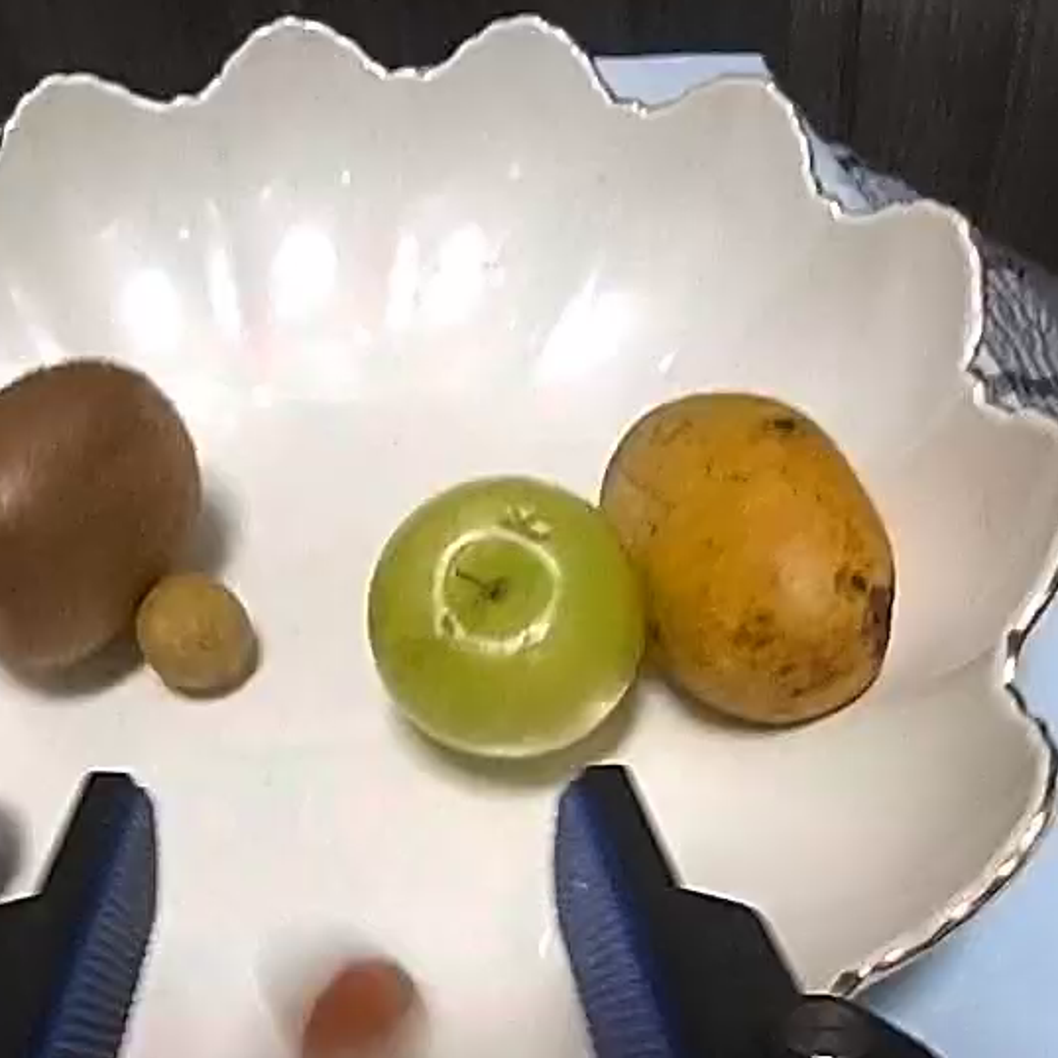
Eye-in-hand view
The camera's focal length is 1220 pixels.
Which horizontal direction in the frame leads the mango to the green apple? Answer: left
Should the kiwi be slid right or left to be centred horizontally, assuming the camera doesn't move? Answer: right
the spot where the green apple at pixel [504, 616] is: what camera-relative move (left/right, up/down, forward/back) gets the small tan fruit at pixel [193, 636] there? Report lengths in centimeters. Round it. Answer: right 5, up 1, back 4
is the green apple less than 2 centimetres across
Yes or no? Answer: No.
